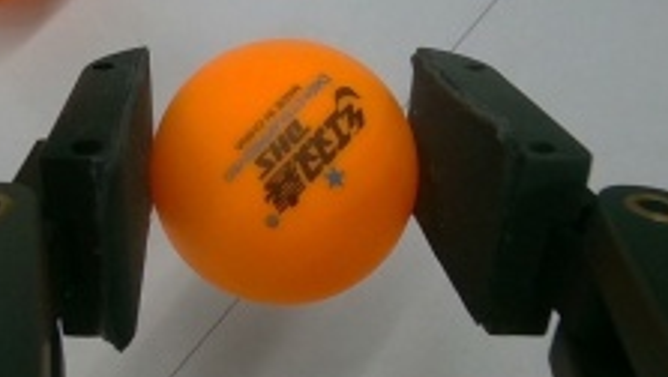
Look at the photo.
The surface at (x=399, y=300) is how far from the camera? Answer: About 152 millimetres
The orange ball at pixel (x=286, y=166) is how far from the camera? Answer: About 99 millimetres
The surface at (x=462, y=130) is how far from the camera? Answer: About 98 millimetres
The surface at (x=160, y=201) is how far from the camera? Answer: About 106 millimetres
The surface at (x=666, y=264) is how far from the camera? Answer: About 73 millimetres
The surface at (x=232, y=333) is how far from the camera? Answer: About 141 millimetres
